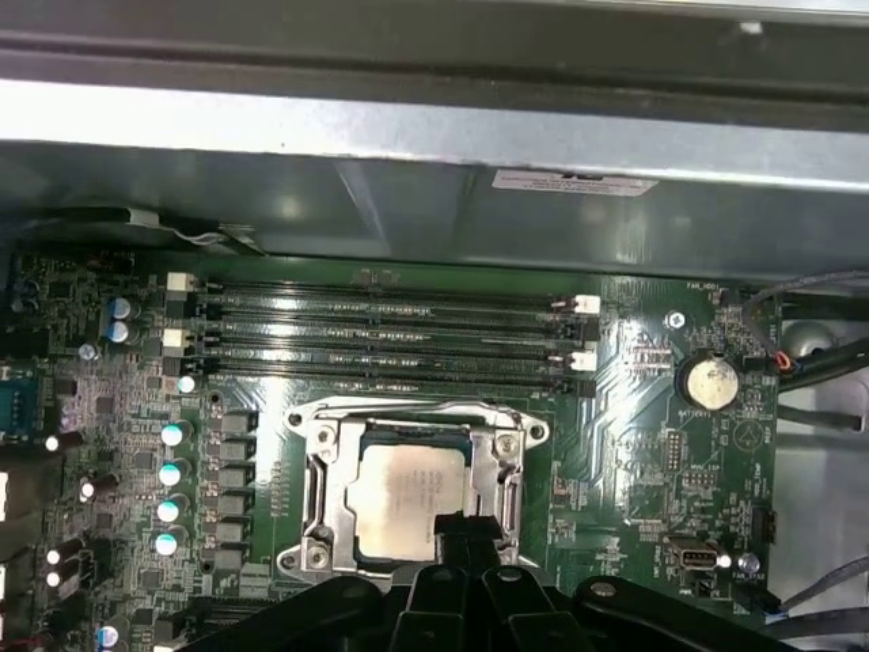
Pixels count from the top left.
Query: In this image, is the coin battery narrower than 0.06 metres?
Result: yes
Query: What is the Euclidean distance between the cpu at (399, 496) and the metal-framed socket at (314, 469)? (Unit: m)
Result: 0.035 metres
